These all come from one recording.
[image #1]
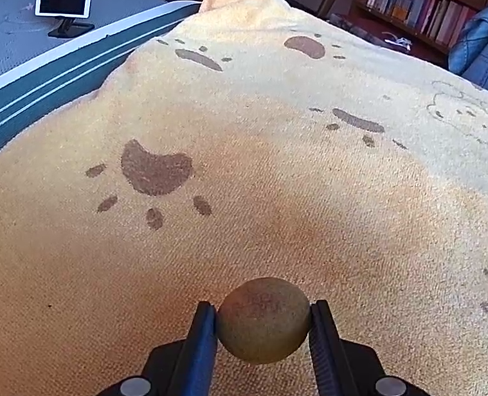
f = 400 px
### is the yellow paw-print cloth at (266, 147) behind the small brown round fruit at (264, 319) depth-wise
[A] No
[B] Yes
[B]

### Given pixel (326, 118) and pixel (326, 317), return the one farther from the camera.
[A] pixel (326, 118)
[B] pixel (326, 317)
[A]

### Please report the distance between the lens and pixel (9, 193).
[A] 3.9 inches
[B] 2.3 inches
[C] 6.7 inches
[C]

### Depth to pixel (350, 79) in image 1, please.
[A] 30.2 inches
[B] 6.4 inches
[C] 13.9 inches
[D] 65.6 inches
[C]

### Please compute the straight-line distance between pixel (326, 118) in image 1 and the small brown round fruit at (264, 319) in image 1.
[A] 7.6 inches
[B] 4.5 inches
[A]

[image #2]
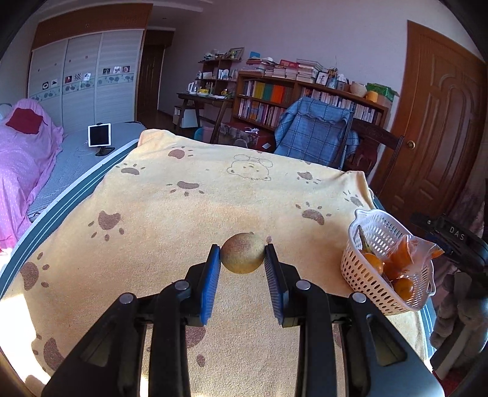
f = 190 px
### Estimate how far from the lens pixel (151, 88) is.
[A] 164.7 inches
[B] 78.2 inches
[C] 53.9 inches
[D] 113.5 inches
[A]

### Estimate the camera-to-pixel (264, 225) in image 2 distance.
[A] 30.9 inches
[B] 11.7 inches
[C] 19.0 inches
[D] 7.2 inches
[B]

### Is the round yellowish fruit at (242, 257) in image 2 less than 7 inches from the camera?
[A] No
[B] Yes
[B]

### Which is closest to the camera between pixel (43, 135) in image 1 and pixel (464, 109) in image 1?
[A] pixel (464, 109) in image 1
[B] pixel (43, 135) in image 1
[B]

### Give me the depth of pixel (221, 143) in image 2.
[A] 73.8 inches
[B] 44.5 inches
[A]

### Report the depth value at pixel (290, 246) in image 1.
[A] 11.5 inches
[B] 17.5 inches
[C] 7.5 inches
[C]

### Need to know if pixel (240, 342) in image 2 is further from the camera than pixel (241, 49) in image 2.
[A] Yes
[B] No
[B]

